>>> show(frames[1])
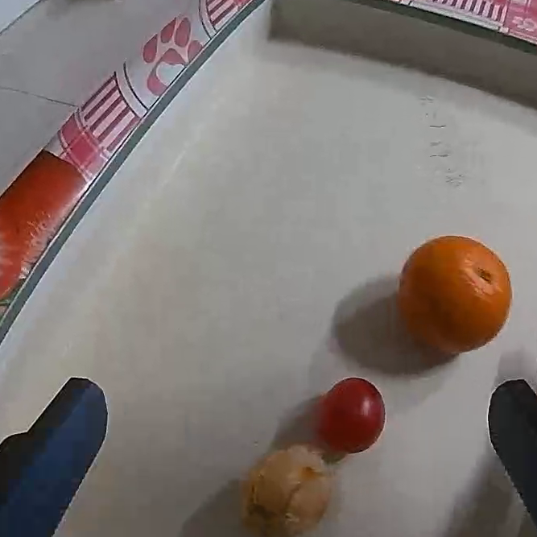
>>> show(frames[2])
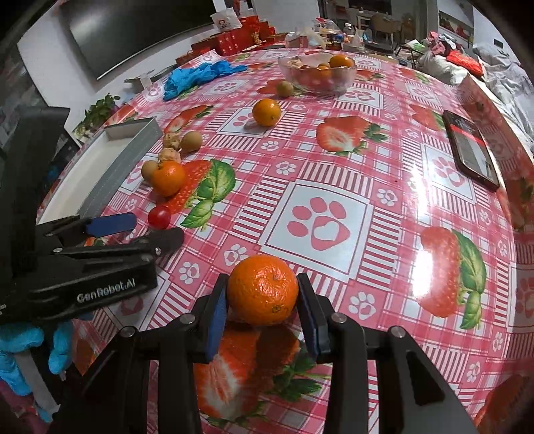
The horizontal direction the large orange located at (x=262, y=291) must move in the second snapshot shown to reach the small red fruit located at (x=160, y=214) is left.
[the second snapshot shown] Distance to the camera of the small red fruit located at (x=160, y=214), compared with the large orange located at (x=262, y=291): farther.
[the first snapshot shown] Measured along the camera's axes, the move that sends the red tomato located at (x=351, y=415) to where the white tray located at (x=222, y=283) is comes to 45 mm left, 36 mm up and 47 mm forward.
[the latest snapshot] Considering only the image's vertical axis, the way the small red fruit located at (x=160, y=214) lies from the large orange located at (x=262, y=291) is up.
